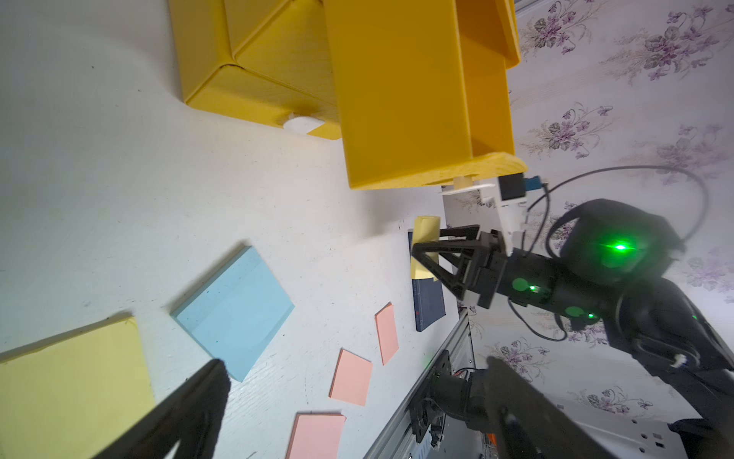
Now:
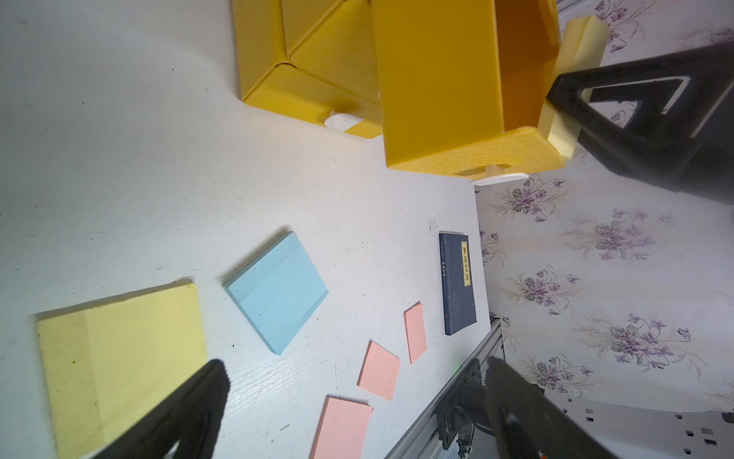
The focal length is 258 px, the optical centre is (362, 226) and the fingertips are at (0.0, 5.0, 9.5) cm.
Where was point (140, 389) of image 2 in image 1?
[69, 447]
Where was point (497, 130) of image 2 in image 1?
[465, 155]
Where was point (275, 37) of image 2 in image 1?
[218, 36]
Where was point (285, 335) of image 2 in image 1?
[248, 358]
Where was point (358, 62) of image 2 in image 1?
[314, 65]
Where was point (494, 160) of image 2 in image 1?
[462, 174]
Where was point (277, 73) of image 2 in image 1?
[223, 75]
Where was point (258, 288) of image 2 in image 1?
[213, 312]
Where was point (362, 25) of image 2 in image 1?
[315, 27]
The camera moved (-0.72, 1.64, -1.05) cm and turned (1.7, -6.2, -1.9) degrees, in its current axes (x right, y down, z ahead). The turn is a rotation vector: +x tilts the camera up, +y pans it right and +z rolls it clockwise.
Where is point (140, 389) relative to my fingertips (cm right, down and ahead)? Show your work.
Match in image 1: (69, 447)
Lens distortion: small
Without the rotation = (69, 447) rotated by (-1.7, 6.2, 1.9) degrees = (114, 427)
Shift in y = 427 - 389 = 38 px
Pixels from centre = 427 - 226 = 201 px
Depth = (focal length * move down - pixels from centre * move ahead) / shift = (258 * 1.64 - 201 * (-1.05)) / 38 = (423.12 - (-211.05)) / 38 = 634.17 / 38 = 16.7 cm
Right of the camera ~ -14.5 cm
Down from the camera ~ 9.9 cm
Offset = (right, down, depth) - fingertips = (-14.5, 9.9, 16.7) - (0.0, 5.0, 9.5) = (-14.5, 4.9, 7.2) cm
Would closing now pinch that exact spot? no
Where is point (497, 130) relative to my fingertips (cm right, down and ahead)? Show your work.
Match in image 1: (465, 155)
Lens distortion: small
Without the rotation = (465, 155) rotated by (-1.7, 6.2, 1.9) degrees = (500, 164)
Shift in y = 164 - 130 = 34 px
Pixels from centre = 164 - 226 = -62 px
Depth = (focal length * move down - pixels from centre * move ahead) / shift = (258 * 1.64 - (-62) * (-1.05)) / 34 = (423.12 - 65.1) / 34 = 358.02 / 34 = 10.5 cm
Right of the camera ~ 5.5 cm
Down from the camera ~ -3.7 cm
Offset = (right, down, depth) - fingertips = (5.5, -3.7, 10.5) - (0.0, 5.0, 9.5) = (5.5, -8.7, 1.0) cm
Would closing now pinch that exact spot? no
